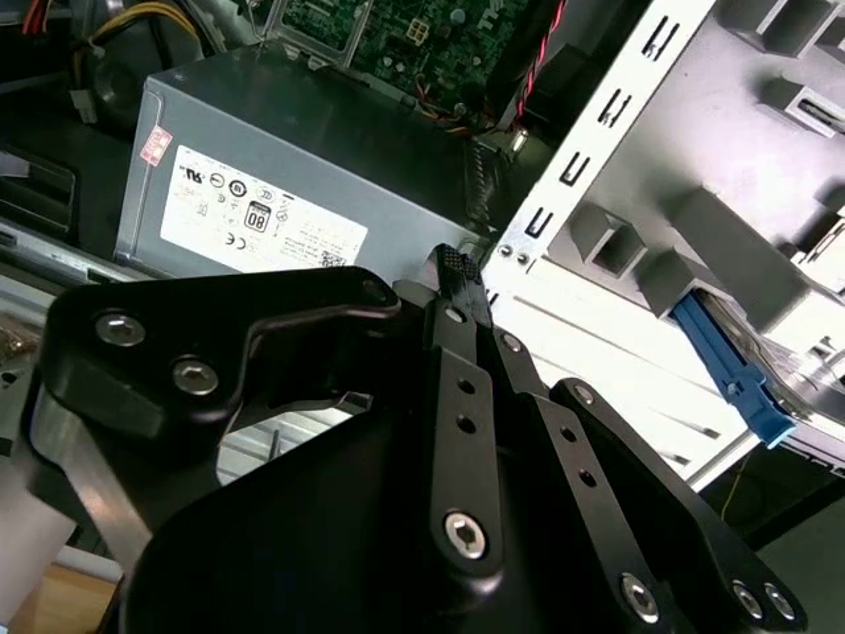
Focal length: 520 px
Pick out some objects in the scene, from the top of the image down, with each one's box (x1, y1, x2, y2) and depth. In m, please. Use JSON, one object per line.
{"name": "green circuit board", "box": [283, 0, 529, 111], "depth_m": 0.296}
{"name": "grey power supply unit", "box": [116, 42, 479, 281], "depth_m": 0.197}
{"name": "blue plastic drive bracket", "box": [672, 293, 795, 449], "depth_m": 0.276}

